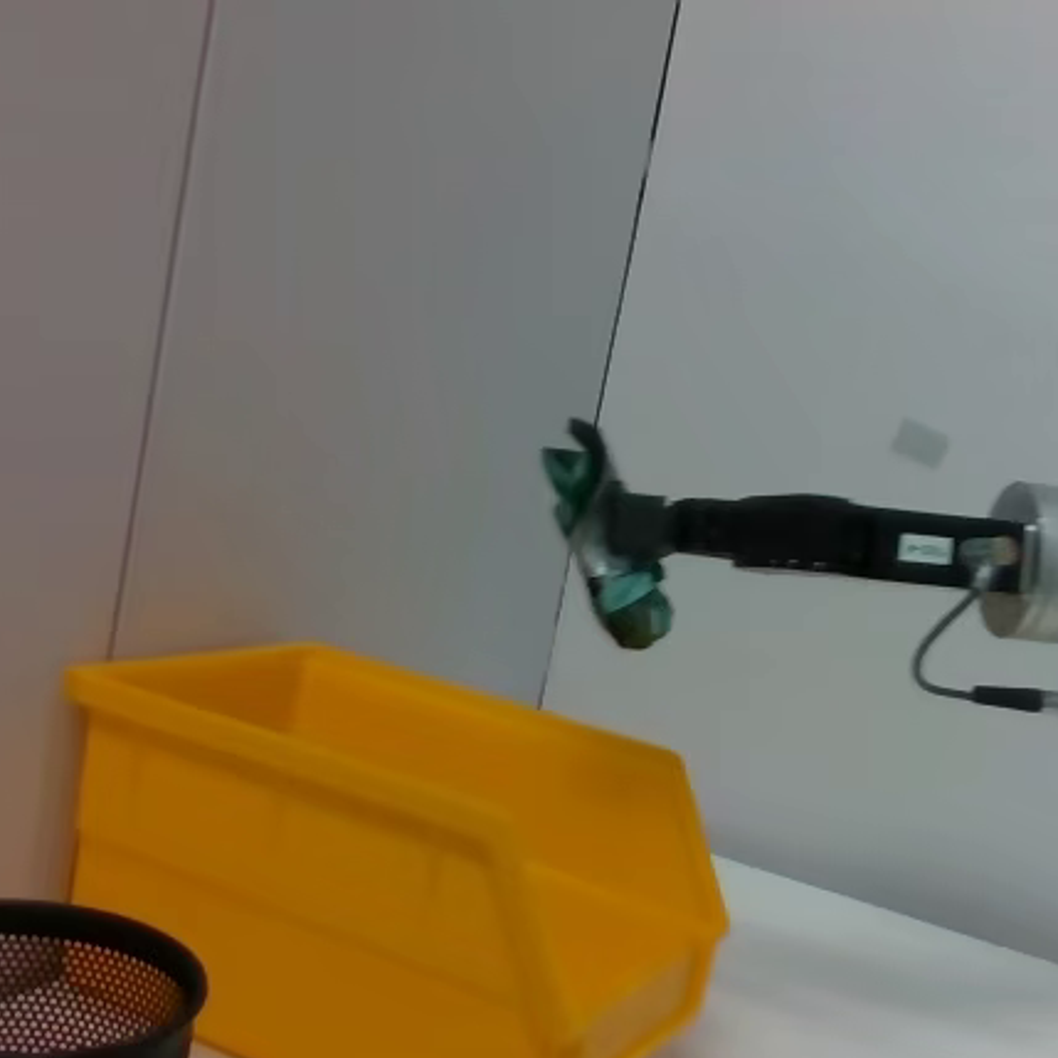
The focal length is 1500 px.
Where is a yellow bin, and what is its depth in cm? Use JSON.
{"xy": [388, 852], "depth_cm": 48.5}
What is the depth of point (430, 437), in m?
0.73
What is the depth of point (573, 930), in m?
0.59
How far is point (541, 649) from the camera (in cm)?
91.6
